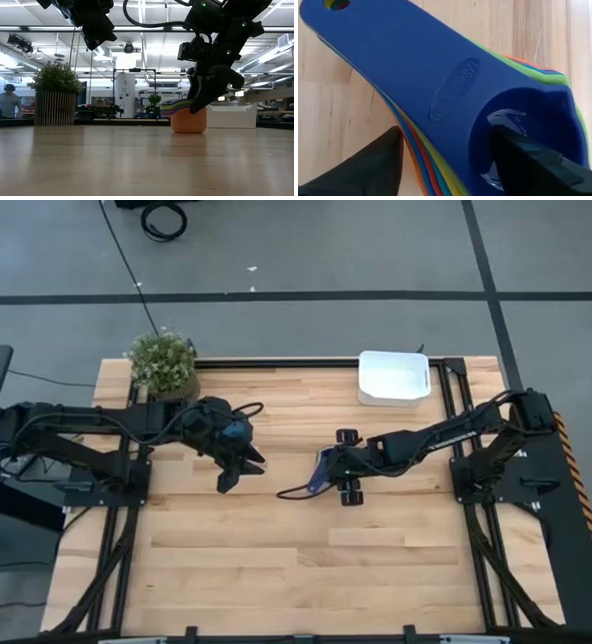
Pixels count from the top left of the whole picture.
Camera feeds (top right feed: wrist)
1. By how much, and which way, is the dark blue cup seen at (436, 91) off to the side of the gripper?
left 0.7 cm
2. Give the vertical distance between the gripper's pointing direction and the dark blue cup seen at (436, 91) in the hand-mounted camera view.
up 2.8 cm
3. Estimate the camera's range to the dark blue cup seen at (436, 91).
7.9 cm
